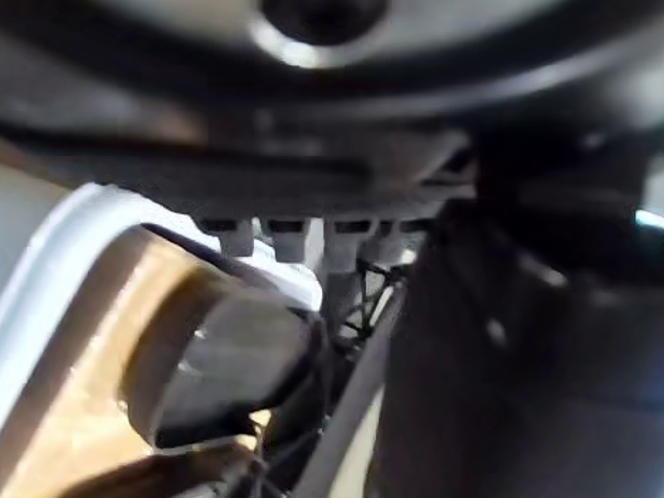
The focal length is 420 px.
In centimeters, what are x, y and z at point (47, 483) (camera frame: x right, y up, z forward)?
(-22.7, -18.7, 31.5)

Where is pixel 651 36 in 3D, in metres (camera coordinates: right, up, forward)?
(0.034, 0.023, 0.049)

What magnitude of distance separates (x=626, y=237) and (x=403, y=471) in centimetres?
4.4

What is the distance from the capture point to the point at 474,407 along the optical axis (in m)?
0.055

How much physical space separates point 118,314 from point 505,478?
316 mm

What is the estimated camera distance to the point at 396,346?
0.067 m

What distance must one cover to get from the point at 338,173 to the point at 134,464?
0.426m

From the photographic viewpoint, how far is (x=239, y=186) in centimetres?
6.7

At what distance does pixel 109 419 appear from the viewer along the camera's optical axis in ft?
1.127

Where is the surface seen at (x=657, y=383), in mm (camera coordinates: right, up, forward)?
(35, -15, 46)

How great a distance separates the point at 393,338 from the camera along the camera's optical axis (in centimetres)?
6.8

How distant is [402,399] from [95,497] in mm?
400

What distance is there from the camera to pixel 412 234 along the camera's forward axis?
0.342 ft

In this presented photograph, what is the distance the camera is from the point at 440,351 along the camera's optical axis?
0.195 ft

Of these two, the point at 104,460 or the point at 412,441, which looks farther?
the point at 104,460

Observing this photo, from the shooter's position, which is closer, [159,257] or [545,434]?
[545,434]

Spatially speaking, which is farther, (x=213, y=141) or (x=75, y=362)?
(x=75, y=362)

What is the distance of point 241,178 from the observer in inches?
2.53

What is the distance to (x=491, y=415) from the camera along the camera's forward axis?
0.053 meters
